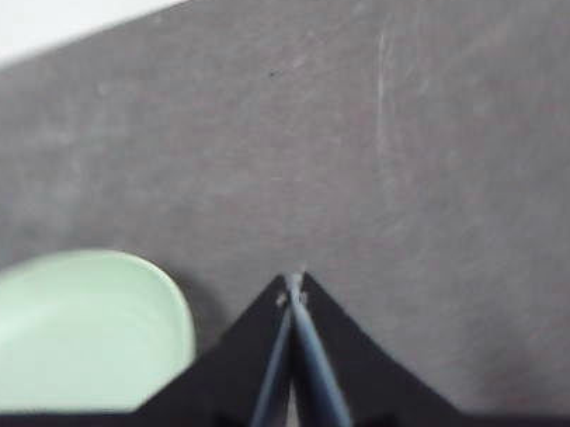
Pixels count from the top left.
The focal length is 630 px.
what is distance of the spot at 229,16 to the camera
Its depth is about 65 centimetres.
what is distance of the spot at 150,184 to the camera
Its depth is about 44 centimetres.
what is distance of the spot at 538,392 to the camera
Its depth is about 23 centimetres.
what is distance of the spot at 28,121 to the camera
Its depth is about 60 centimetres.
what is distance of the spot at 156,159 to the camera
Its depth is about 46 centimetres.
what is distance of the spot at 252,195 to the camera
Its depth is about 38 centimetres.
